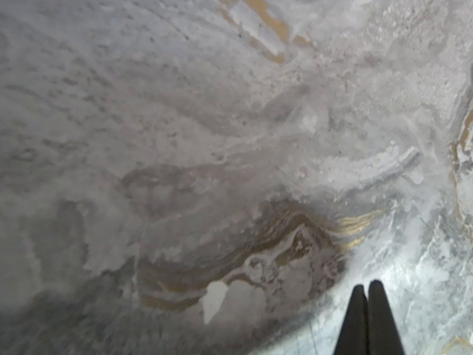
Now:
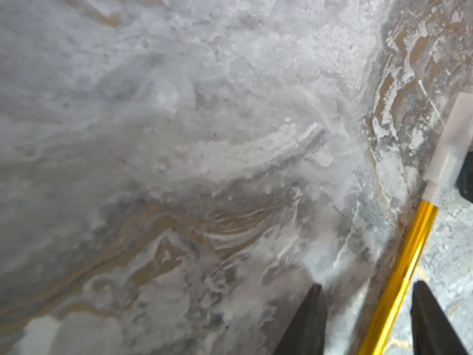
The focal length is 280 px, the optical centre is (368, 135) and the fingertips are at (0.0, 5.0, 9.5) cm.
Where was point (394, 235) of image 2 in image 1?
[466, 247]
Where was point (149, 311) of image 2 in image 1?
[285, 287]
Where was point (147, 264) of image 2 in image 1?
[286, 250]
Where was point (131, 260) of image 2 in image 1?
[276, 245]
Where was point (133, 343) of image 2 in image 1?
[272, 309]
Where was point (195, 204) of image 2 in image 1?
[322, 206]
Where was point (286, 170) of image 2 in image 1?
[388, 184]
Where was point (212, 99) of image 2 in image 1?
[340, 122]
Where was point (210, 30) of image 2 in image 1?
[343, 67]
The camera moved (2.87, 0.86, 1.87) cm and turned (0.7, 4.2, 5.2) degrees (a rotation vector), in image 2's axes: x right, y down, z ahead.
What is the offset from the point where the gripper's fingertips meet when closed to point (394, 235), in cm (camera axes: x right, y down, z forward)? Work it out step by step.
Same point in image 1: (466, 247)
Lens distortion: small
With the camera's turn undone = (466, 247) rotated by (-0.7, -4.2, -5.2) degrees = (454, 240)
Shift in x = 454 − 394 = 60 px
Pixels from centre = 454 − 368 = 86 px
Depth = (focal length × move right − pixels from centre × move ahead) / shift = (280 × 2.87 − 86 × 1.87) / 60 = (803.6 − 160.82) / 60 = 642.78 / 60 = 10.7 cm
Right of the camera ≈ 1.0 cm
Down from the camera ≈ 3.6 cm
From the fingertips = (right, down, depth) − fingertips = (1.0, 3.6, 10.7) − (0.0, 5.0, 9.5) = (1.0, -1.4, 1.2) cm
Between the fingers? no
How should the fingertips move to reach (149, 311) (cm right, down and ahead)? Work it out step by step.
Same point in image 1: (285, 287)
Lens distortion: small
With the camera's turn undone = (285, 287) rotated by (-0.7, -4.2, -5.2) degrees = (276, 303)
Shift in x = 276 − 149 = 127 px
Pixels from centre = 276 − 368 = -92 px
Depth = (focal length × move right − pixels from centre × move ahead) / shift = (280 × 2.87 − (-92) × 1.87) / 127 = (803.6 − (-172.04)) / 127 = 975.64 / 127 = 7.7 cm
Right of the camera ≈ -6.0 cm
Down from the camera ≈ 4.5 cm
From the fingertips = (right, down, depth) − fingertips = (-6.0, 4.5, 7.7) − (0.0, 5.0, 9.5) = (-6.0, -0.5, -1.8) cm
Between the fingers? no
